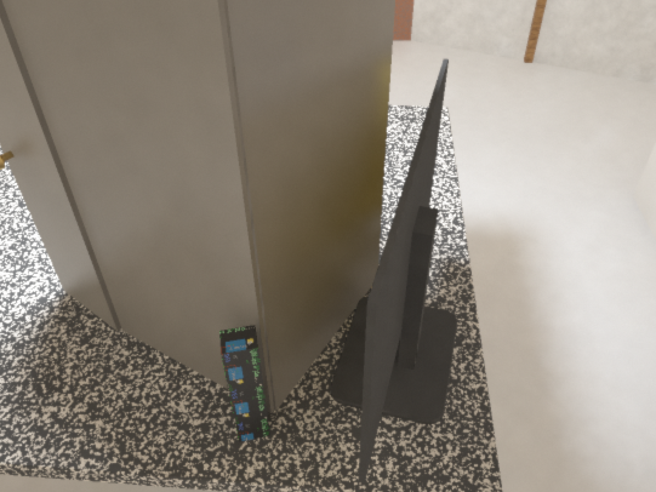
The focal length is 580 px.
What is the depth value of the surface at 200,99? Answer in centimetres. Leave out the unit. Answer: 53.1
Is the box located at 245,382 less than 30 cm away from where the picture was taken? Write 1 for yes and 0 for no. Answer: 0
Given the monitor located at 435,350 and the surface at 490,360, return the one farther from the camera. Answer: surface at 490,360
